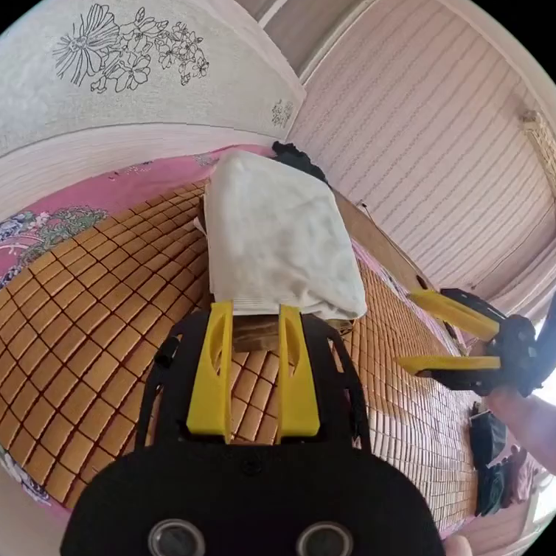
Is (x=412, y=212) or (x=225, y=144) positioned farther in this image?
(x=412, y=212)

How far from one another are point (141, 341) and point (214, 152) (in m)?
0.778

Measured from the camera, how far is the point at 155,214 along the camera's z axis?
329 mm

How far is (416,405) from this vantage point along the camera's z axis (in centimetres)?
40.2

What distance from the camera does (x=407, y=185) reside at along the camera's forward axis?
58.70 inches

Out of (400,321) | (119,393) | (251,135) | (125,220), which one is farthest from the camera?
(251,135)

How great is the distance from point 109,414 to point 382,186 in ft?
6.530

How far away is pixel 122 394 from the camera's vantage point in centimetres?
14.2

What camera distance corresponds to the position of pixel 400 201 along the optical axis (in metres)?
1.580

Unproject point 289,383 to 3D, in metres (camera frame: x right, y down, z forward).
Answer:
(0.005, 0.039, 0.071)

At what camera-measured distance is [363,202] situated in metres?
1.670

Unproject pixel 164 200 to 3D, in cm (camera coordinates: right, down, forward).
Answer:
(-22.5, -16.2, 36.7)

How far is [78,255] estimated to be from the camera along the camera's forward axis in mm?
197

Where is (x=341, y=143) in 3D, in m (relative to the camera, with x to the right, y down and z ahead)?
(0.527, -1.093, 1.468)

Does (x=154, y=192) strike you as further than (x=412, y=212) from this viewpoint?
No

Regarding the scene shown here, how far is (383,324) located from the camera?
1.766 ft

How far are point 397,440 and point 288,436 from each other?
420 millimetres

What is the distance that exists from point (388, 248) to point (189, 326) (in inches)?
59.69

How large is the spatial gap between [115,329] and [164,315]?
62 millimetres

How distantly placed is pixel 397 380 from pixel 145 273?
1.819 feet

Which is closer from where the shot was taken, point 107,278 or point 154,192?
point 107,278

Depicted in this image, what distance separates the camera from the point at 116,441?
110 mm

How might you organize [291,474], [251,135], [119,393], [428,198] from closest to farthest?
[291,474] < [119,393] < [251,135] < [428,198]
